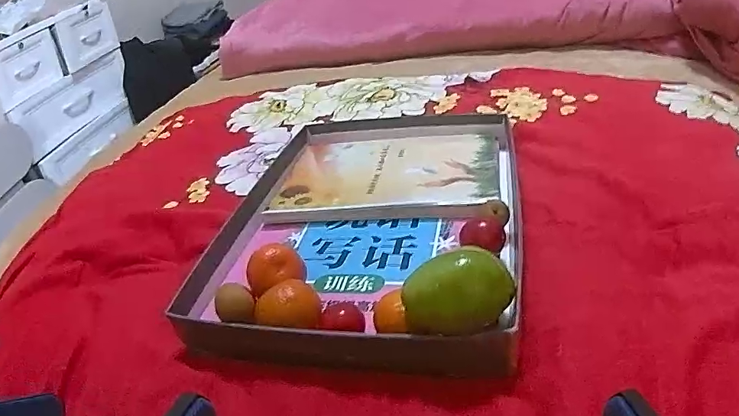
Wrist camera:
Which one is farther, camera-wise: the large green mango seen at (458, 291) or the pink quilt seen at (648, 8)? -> The pink quilt sits farther back.
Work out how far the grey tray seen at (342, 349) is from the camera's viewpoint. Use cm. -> 26.0 centimetres or so.
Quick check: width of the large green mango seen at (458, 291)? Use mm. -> 59 millimetres, roughly.
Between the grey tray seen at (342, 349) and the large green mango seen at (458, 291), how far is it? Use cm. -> Roughly 7.7 centimetres in a straight line.
